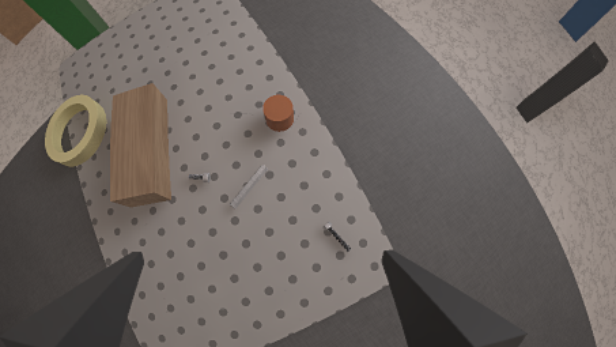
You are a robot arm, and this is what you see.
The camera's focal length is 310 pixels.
How far in front of the end effector tip, along its axis, is the driver bit (mm)? A rough figure will do. Answer: 213 mm.
fingertips to the bolt @ (340, 240) under 400 mm? Answer: Yep.
Is the gripper pointing at the cap tightly enough, meaning within 14 mm? Answer: Nope.
What lateral offset separates the bolt @ (203, 177) from the gripper's fingertips (mm)? A rough figure will do. Answer: Left by 67 mm.
Give me the side offset to the block, measured from the fingertips. (Unit: mm) A rough figure will do. Answer: Left by 138 mm.
